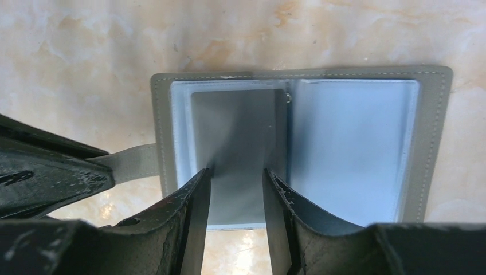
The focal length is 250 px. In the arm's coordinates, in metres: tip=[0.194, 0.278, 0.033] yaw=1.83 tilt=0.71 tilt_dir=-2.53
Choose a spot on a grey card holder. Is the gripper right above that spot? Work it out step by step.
Grey card holder: pixel (340, 126)
Going straight down, the gripper lands at: (236, 173)
Gap right in the picture ≈ 0.057 m
Gap up in the picture ≈ 0.029 m
Picture right, in the arm's axes = (cos(yaw), sin(yaw)) = (cos(1.83), sin(1.83)) = (-0.256, 0.967)
Picture up, in the arm's axes = (-sin(yaw), cos(yaw)) = (-0.967, -0.256)
Move = gap right · picture right + gap up · picture up = 0.057 · (-0.256, 0.967) + 0.029 · (-0.967, -0.256) = (-0.043, 0.048) m
Target = tip + move = (0.194, 0.278) + (-0.043, 0.048) = (0.151, 0.326) m
Distance to move = √((-0.043)² + 0.048²) = 0.064 m
Lined up (within 0.02 m)? 0.064 ≥ 0.02, so no
